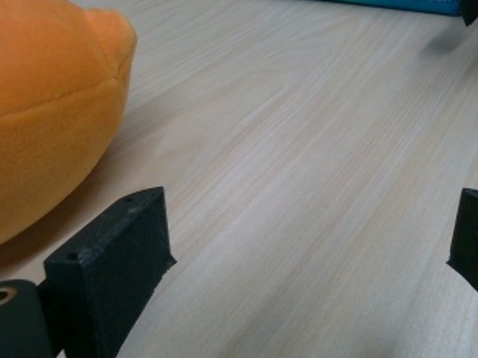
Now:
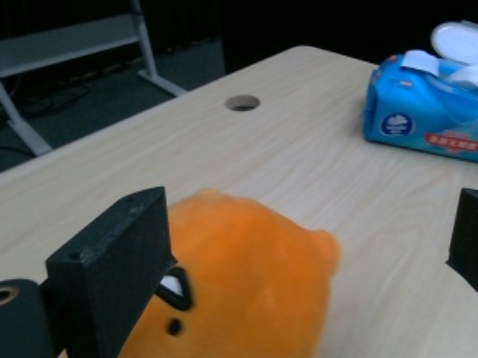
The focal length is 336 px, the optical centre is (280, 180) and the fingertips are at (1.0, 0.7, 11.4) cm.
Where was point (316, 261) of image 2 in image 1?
[75, 28]
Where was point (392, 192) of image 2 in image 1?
[281, 37]
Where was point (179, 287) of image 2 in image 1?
out of view
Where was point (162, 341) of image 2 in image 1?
out of view
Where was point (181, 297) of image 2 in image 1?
out of view
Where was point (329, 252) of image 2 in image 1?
[106, 28]
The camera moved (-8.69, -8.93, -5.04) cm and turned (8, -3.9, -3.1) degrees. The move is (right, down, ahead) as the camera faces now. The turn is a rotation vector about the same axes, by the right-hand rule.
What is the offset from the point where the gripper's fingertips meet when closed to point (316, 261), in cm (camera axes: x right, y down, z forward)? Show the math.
Same point in image 1: (75, 28)
Lens distortion: small
With the camera's turn undone = (75, 28) rotated by (-8, 3.9, 3.1) degrees = (121, 77)
Shift in x = 121 - 316 = -195 px
Pixels from centre = 121 - 280 = -159 px
Depth = (focal length × move right - pixels from centre × move ahead) / shift = (336 × (-8.69) - (-159) × (-5.04)) / (-195) = (-2919.84 - 801.36) / (-195) = -3721.2 / (-195) = 19.1 cm
Right of the camera = (x - centre x) × depth / focal length = (316 - 280) × 19.1 / 336 = 2.0 cm
Down from the camera = (y - centre y) × depth / focal length = (261 - 180) × 19.1 / 336 = 4.6 cm
Offset = (right, down, depth) - fingertips = (2.0, 4.6, 19.1) - (1.0, 0.7, 11.4) = (1.0, 3.9, 7.7) cm
Between the fingers? no
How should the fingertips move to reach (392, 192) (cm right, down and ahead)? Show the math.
Same point in image 1: (281, 37)
Lens distortion: small
With the camera's turn undone = (281, 37) rotated by (-8, 3.9, 3.1) degrees = (310, 90)
Shift in y = 90 - 192 = -102 px
Pixels from centre = 90 - 180 = -90 px
Depth = (focal length × move down - pixels from centre × move ahead) / shift = (336 × (-8.93) - (-90) × (-5.04)) / (-102) = (-3000.48 - 453.6) / (-102) = -3454.08 / (-102) = 33.9 cm
Right of the camera = (x - centre x) × depth / focal length = (392 - 280) × 33.9 / 336 = 11.3 cm
Down from the camera = (y - centre y) × depth / focal length = (192 - 180) × 33.9 / 336 = 1.2 cm
Offset = (right, down, depth) - fingertips = (11.3, 1.2, 33.9) - (1.0, 0.7, 11.4) = (10.3, 0.5, 22.5) cm
Between the fingers? no
